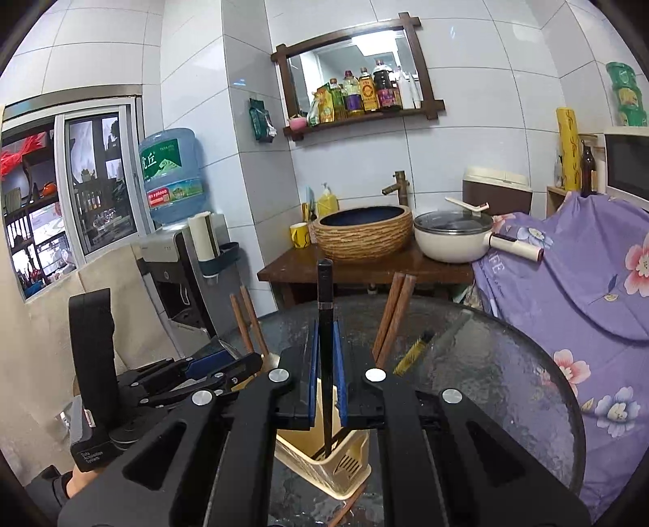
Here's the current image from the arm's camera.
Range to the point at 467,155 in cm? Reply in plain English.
The distance between the lens and the point at 467,155 is 91.3 centimeters.
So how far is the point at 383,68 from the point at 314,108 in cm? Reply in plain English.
Measured in 3D, the distance from the point at 383,68 to the point at 314,108 is 37.4 centimeters.
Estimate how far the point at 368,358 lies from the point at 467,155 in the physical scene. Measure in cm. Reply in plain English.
The 3D distance between the point at 467,155 and the point at 368,358 comes to 115.7 centimeters.
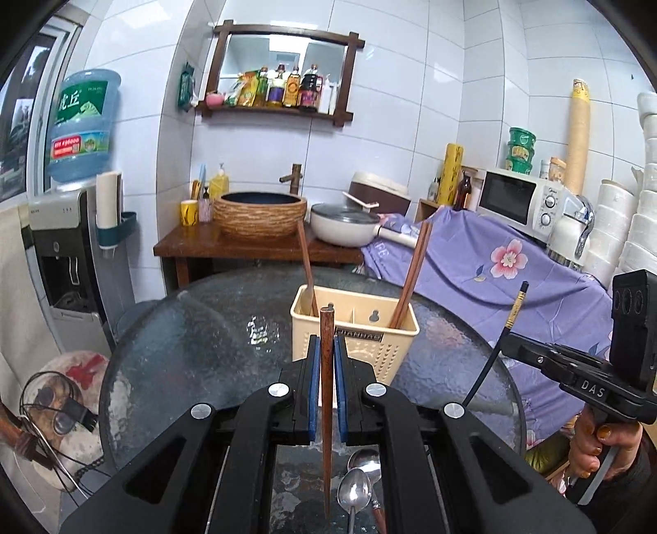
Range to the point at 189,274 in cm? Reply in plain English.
The distance between the lens and the point at 189,274 is 85.9 centimeters.
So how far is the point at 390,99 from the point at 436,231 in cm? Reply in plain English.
Measured in 3D, the distance from the point at 390,99 to the point at 436,231 is 77.5 centimeters.
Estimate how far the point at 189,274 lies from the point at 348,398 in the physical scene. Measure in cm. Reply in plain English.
The 3D distance between the point at 348,398 and the point at 189,274 comes to 95.1 centimeters.
